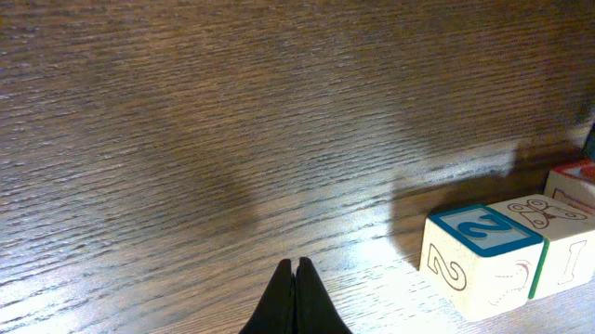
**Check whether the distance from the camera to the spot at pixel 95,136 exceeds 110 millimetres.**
no

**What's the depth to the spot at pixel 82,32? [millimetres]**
77

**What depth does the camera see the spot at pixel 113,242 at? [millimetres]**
97

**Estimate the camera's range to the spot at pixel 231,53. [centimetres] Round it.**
9

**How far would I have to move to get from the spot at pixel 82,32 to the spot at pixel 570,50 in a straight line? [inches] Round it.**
7

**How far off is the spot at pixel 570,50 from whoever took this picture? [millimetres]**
121

